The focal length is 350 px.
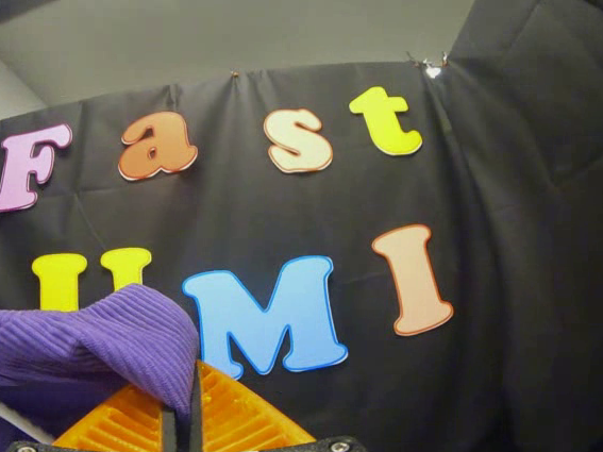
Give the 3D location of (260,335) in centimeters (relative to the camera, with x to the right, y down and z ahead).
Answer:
(-7.7, 27.4, 72.0)

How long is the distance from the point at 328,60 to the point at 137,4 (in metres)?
1.595

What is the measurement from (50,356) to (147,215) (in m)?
0.776

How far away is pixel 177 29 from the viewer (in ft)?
6.248

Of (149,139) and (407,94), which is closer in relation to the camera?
(149,139)

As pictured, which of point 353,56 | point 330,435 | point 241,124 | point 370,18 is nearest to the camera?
point 330,435

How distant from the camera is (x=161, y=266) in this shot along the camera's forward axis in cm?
75.1

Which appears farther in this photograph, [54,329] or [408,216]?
[408,216]

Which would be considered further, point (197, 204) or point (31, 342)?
point (197, 204)

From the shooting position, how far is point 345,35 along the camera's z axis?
235.5 centimetres

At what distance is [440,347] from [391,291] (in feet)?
0.715

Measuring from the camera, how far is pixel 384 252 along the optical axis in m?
0.825

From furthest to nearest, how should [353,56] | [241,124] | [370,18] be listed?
[353,56]
[370,18]
[241,124]

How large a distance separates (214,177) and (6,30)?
2247mm

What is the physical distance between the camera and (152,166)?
2.813 feet

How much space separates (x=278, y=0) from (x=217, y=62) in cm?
75.4

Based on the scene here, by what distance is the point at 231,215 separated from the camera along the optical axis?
0.828m

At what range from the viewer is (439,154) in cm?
96.2

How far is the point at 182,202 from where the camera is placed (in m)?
0.826

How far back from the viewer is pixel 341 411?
0.674 meters

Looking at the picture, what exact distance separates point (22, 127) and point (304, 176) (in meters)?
0.966

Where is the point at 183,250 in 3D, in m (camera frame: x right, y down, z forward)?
(-0.278, 0.069, 0.775)

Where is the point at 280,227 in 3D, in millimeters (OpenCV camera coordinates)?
(-51, 3, 830)
